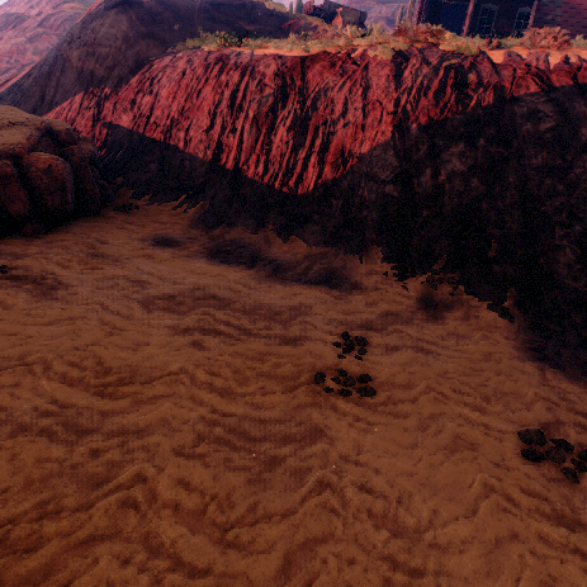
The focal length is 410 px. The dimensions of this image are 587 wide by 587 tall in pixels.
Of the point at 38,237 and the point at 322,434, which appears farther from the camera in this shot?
the point at 38,237

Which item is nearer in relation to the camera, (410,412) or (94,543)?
(94,543)

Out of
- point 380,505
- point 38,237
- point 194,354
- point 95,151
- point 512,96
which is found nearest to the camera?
point 380,505

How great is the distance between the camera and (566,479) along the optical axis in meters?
3.69

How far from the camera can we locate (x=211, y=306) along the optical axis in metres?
6.05

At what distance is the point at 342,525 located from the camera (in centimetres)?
309

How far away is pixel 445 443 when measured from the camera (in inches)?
157

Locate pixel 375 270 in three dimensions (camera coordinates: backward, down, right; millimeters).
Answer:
(-7788, -474, 1626)

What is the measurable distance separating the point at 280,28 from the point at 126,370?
1913cm

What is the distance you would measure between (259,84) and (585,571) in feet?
36.4

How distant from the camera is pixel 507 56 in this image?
9.23m

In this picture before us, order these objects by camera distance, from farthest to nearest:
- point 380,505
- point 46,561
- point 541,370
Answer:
point 541,370 → point 380,505 → point 46,561

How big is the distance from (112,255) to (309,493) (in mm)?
5677

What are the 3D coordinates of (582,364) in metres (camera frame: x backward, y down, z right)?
(-5.70, 1.02, 4.21)

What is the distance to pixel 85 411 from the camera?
12.7ft

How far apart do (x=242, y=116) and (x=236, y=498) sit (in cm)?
968

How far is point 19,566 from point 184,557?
3.00 ft

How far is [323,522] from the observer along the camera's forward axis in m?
3.10

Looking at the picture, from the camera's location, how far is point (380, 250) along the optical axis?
8.15 metres

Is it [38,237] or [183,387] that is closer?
[183,387]

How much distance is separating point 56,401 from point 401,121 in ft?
27.7

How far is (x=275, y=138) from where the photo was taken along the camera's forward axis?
1010cm

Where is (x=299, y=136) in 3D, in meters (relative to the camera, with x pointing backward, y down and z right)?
(-9.84, -3.98, 0.18)
